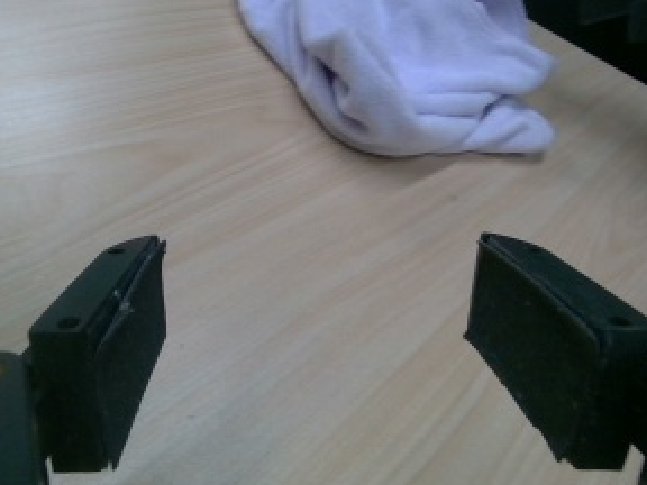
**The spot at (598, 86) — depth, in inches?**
About 19.4 in

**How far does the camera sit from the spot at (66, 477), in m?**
About 0.131 m

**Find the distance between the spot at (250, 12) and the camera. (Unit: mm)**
About 335 mm

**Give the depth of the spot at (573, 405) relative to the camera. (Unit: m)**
About 0.077 m

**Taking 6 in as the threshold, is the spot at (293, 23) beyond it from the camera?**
Yes

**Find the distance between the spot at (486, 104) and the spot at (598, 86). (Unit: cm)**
About 23.6 cm

